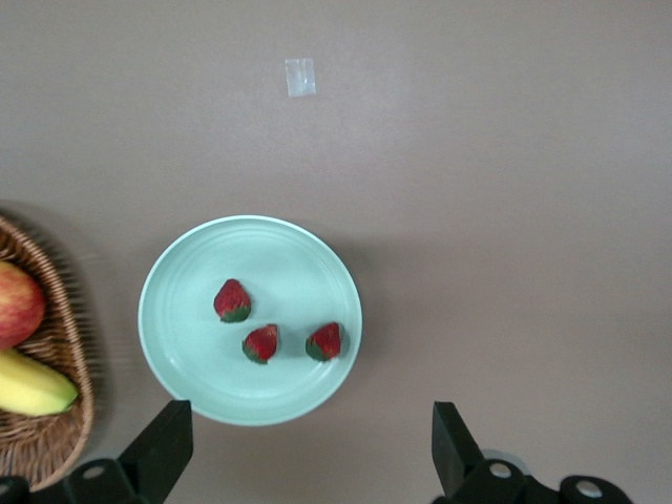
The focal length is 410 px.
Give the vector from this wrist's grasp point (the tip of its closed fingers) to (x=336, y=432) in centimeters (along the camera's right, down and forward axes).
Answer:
(0.7, 11.8, 25.3)

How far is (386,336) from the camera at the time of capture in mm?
400

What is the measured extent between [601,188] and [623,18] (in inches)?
5.78

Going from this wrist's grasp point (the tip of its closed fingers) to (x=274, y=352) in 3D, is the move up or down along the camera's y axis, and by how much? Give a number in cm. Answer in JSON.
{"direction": "down", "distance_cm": 2.5}

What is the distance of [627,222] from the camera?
0.39 metres

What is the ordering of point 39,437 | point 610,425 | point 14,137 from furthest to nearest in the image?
point 610,425
point 39,437
point 14,137

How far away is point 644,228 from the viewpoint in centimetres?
39.4

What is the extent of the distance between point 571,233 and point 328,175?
0.791 ft

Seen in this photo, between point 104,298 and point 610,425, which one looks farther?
point 610,425

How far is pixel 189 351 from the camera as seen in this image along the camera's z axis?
384 mm

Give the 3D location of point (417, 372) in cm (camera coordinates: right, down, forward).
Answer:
(7.9, 11.6, 40.9)

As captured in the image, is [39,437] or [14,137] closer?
[14,137]

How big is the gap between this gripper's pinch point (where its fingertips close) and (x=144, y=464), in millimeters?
67

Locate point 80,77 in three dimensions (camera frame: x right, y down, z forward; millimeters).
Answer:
(-217, -150, 338)

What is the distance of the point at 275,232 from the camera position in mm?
364

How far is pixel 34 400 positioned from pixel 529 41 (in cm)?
52.2

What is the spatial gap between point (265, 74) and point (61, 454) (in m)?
0.39

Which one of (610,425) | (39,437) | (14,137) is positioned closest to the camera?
(14,137)

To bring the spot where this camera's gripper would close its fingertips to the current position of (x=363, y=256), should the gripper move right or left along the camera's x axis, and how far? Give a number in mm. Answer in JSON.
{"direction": "right", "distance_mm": 33}

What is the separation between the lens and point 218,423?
40.7 cm

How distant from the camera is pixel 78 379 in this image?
36.5 cm

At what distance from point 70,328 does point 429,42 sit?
393mm

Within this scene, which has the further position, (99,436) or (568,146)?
(99,436)

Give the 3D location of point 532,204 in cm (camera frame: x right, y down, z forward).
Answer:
(18.3, -4.9, 38.2)

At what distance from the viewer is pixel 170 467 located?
13.1 centimetres

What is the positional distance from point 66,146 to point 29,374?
197mm

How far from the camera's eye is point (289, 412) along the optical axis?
38.7cm
